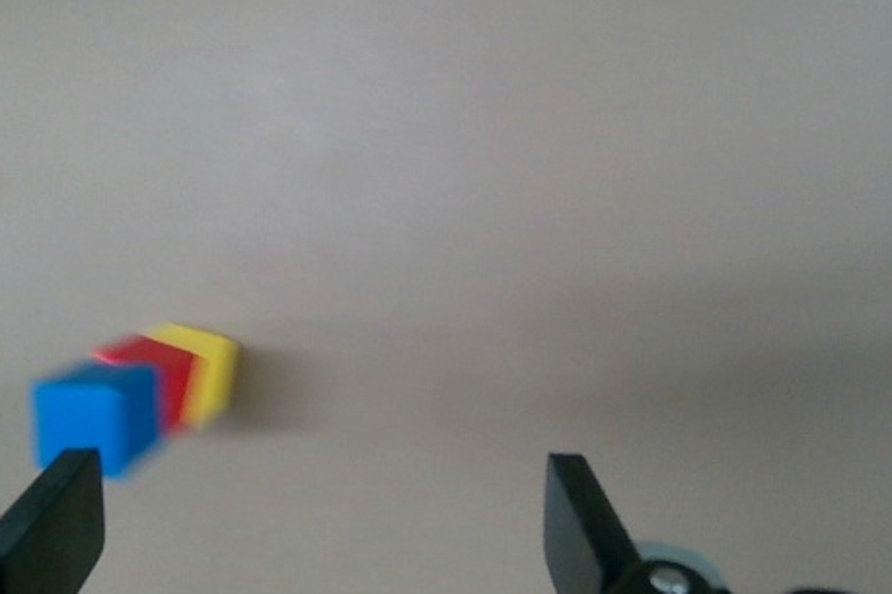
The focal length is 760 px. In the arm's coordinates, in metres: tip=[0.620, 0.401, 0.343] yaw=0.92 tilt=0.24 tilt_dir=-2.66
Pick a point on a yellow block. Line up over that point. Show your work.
Yellow block: pixel (211, 380)
Where the gripper would land: (476, 280)
Offset right in the picture ≈ -0.178 m
Offset up in the picture ≈ -0.067 m
Picture right, in the arm's axes = (cos(yaw), sin(yaw)) = (cos(0.92), sin(0.92)) = (0.606, 0.796)
Picture up, in the arm's axes = (-sin(yaw), cos(yaw)) = (-0.796, 0.606)
Move = offset right × picture right + offset up × picture up = -0.178 × (0.606, 0.796) + (-0.067) × (-0.796, 0.606) = (-0.055, -0.182) m
Target = tip + move = (0.620, 0.401) + (-0.055, -0.182) = (0.565, 0.219) m
Distance to move = √((-0.055)² + (-0.182)²) = 0.190 m
Lined up before moving (within 0.02 m)? 0.190 ≥ 0.02, so no
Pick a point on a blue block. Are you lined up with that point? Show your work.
Blue block: pixel (98, 408)
Where the gripper would land: (476, 280)
Offset right in the picture ≈ -0.188 m
Offset up in the picture ≈ -0.052 m
Picture right, in the arm's axes = (cos(yaw), sin(yaw)) = (cos(0.92), sin(0.92)) = (0.606, 0.796)
Picture up, in the arm's axes = (-sin(yaw), cos(yaw)) = (-0.796, 0.606)
Move = offset right × picture right + offset up × picture up = -0.188 × (0.606, 0.796) + (-0.052) × (-0.796, 0.606) = (-0.073, -0.181) m
Target = tip + move = (0.620, 0.401) + (-0.073, -0.181) = (0.547, 0.220) m
Distance to move = √((-0.073)² + (-0.181)²) = 0.195 m
Lined up (within 0.02 m)? 0.195 ≥ 0.02, so no
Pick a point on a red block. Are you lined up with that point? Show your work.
Red block: pixel (137, 349)
Where the gripper would land: (476, 280)
Offset right in the picture ≈ -0.206 m
Offset up in the picture ≈ -0.036 m
Picture right, in the arm's axes = (cos(yaw), sin(yaw)) = (cos(0.92), sin(0.92)) = (0.606, 0.796)
Picture up, in the arm's axes = (-sin(yaw), cos(yaw)) = (-0.796, 0.606)
Move = offset right × picture right + offset up × picture up = -0.206 × (0.606, 0.796) + (-0.036) × (-0.796, 0.606) = (-0.096, -0.186) m
Target = tip + move = (0.620, 0.401) + (-0.096, -0.186) = (0.524, 0.215) m
Distance to move = √((-0.096)² + (-0.186)²) = 0.209 m
Lined up (within 0.02 m)? 0.209 ≥ 0.02, so no
